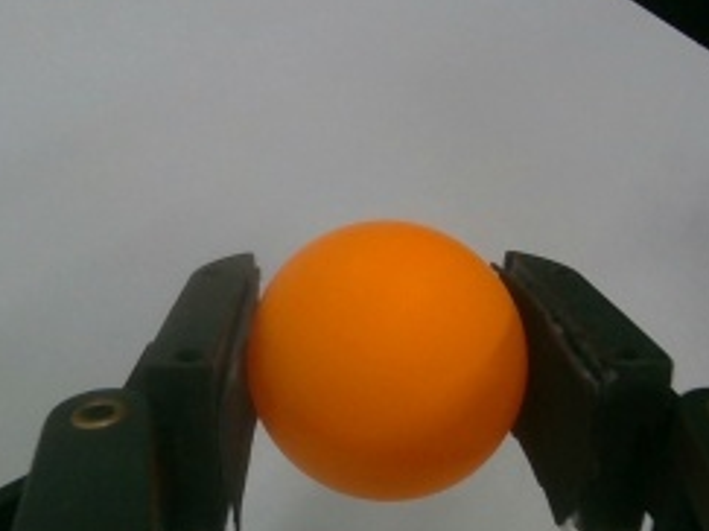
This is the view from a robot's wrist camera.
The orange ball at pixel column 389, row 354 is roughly 3.4 centimeters across.
